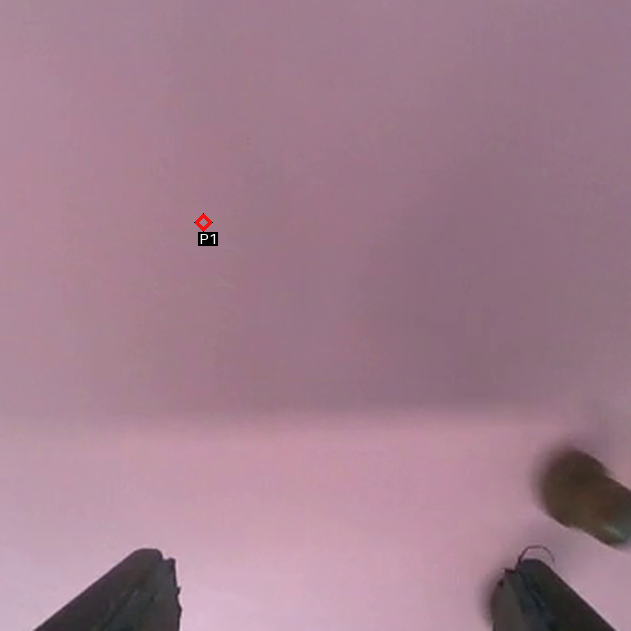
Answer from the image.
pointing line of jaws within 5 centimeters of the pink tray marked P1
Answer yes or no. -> Yes
